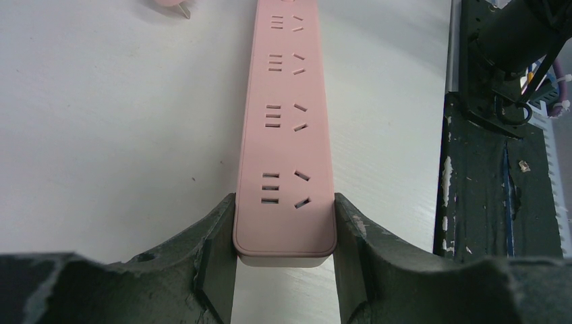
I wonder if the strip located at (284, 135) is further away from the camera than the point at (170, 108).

No

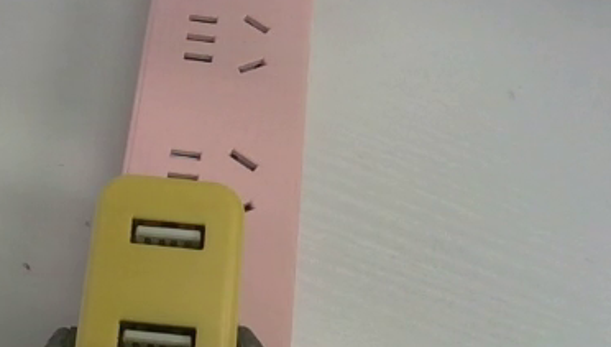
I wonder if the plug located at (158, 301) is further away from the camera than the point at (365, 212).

No

